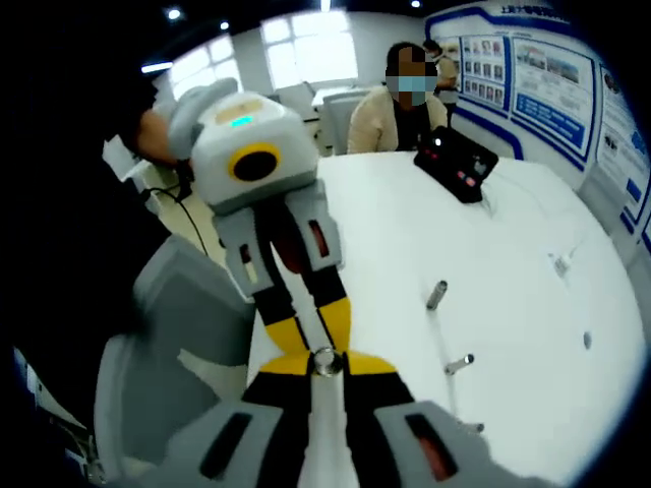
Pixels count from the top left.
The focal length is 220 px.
Relative to the camera, is point (342, 402) nearer than point (222, 297)? Yes or no? Answer: yes
Between point (307, 101) and point (171, 275), which is nearer the lens? Answer: point (171, 275)
In this picture, how far from the camera is point (383, 105)? Answer: 63.3cm
Is point (246, 83) at less than 100cm from the camera? Yes or no? Answer: no
Along the viewing direction, how far away is point (281, 75)? Answer: 296.1cm
